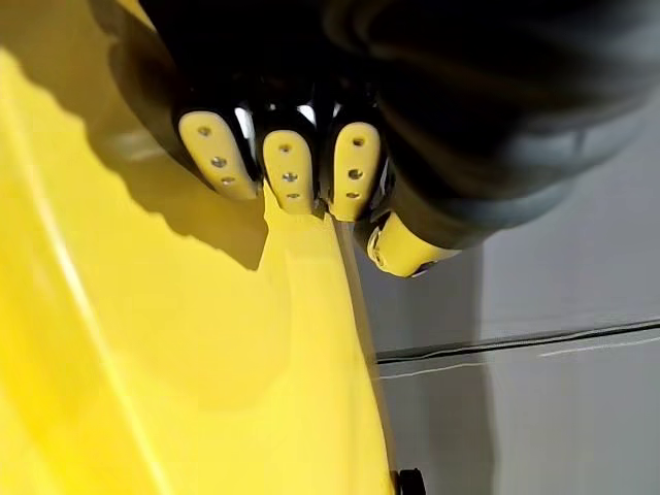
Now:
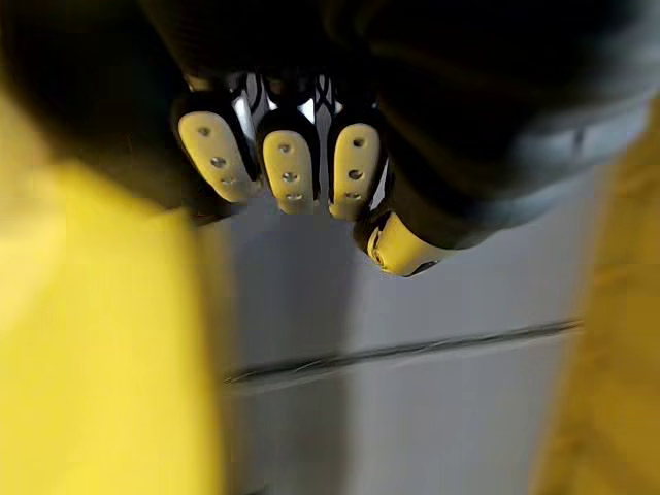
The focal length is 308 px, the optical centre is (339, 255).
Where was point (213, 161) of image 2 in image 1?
on the gripper
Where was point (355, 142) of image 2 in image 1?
on the gripper
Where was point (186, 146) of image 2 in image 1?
on the gripper
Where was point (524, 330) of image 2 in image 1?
out of view
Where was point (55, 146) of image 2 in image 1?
hidden
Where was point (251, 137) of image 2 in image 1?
on the gripper
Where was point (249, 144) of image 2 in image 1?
on the gripper
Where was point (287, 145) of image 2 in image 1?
on the gripper
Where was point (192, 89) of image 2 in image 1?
on the gripper
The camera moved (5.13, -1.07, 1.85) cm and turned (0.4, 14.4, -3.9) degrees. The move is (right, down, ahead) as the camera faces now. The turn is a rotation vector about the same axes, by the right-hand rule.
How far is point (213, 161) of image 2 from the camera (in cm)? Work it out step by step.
In image 1: it moves with the camera, so can't triangulate
Depth by eye ≈ 8.4 cm
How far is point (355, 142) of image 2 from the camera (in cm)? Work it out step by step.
In image 1: it moves with the camera, so can't triangulate
Depth by eye ≈ 8.6 cm
